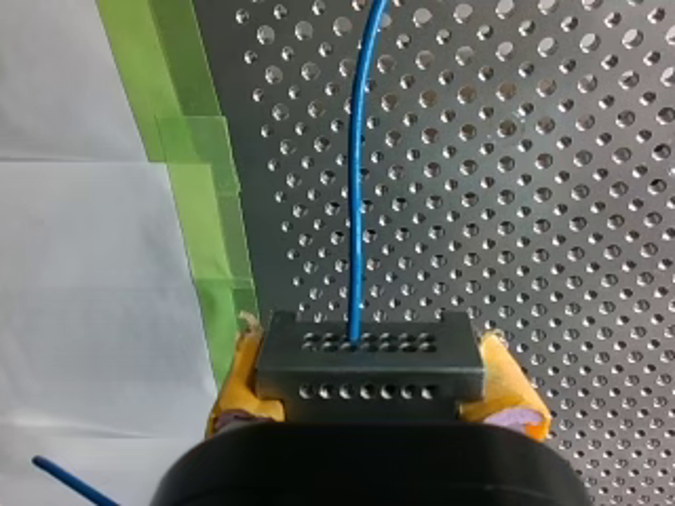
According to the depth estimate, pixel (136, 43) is 341 mm from the camera.
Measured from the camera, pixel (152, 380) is 478 mm away.
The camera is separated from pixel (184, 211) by 391 mm.
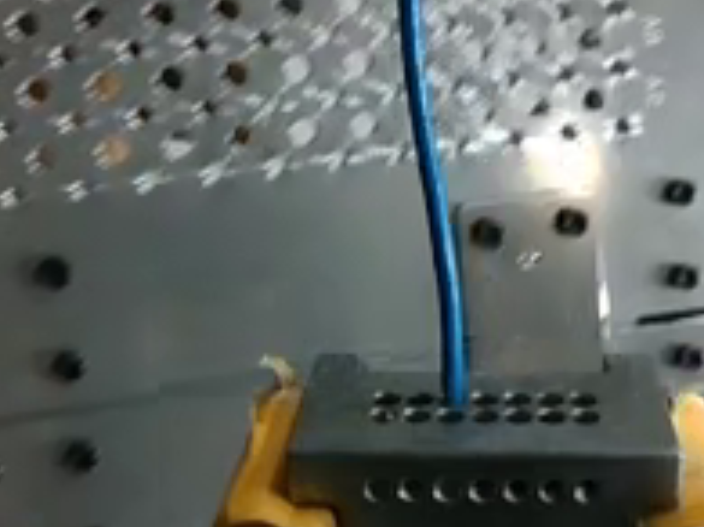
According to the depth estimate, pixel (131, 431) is 364 mm from the camera.
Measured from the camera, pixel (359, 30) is 356 mm away.
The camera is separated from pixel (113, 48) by 348 mm.
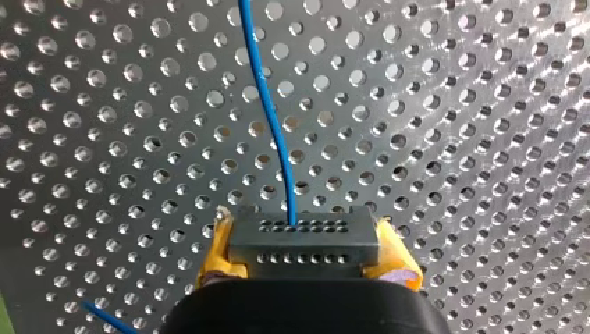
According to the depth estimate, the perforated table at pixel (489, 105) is 239 mm from the camera.
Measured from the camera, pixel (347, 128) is 248 mm away.
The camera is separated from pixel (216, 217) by 257 mm.
